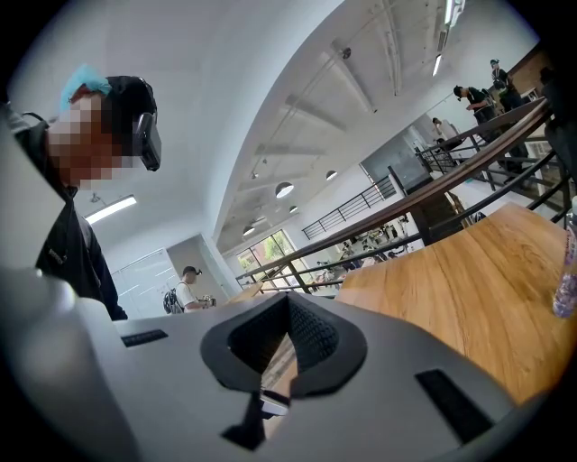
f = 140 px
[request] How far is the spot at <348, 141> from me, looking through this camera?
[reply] 4.73 metres
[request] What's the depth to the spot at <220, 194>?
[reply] 1.75 metres
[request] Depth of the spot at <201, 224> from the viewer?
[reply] 2.70 metres
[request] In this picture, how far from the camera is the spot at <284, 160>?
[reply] 4.26 metres
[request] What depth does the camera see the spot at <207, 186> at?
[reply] 2.05 metres
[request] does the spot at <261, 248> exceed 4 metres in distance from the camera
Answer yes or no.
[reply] yes
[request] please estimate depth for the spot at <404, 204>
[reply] 0.58 metres
